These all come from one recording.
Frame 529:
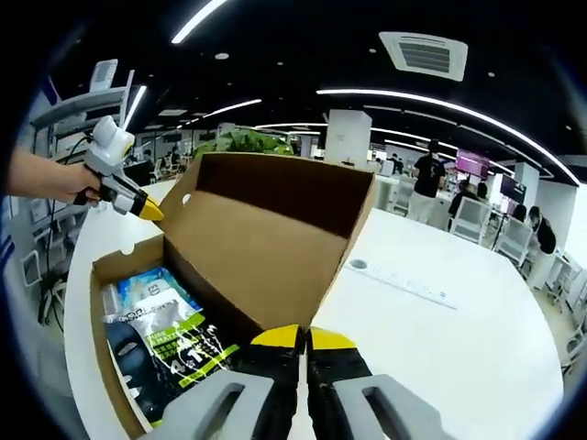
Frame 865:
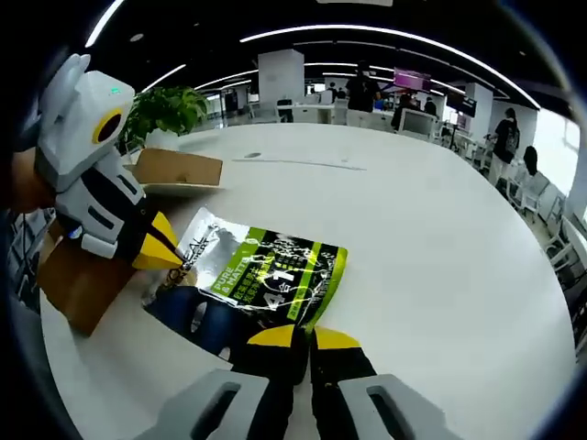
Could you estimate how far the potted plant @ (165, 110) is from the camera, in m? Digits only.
0.431
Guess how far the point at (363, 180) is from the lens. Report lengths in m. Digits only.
0.306
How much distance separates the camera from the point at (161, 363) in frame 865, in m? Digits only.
0.091
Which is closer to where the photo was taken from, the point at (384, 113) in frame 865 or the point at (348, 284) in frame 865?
point at (348, 284) in frame 865
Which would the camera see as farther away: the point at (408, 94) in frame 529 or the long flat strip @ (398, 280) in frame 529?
point at (408, 94) in frame 529
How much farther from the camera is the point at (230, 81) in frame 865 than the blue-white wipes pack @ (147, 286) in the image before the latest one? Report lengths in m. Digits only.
3.797
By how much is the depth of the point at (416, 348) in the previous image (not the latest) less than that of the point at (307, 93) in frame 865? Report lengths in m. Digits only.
4.132
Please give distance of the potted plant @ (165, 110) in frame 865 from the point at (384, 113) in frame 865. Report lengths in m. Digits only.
2.918
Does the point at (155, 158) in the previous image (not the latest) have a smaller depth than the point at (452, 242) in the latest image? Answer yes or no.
No.
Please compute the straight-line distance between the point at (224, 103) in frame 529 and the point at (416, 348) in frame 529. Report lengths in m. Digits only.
6.187
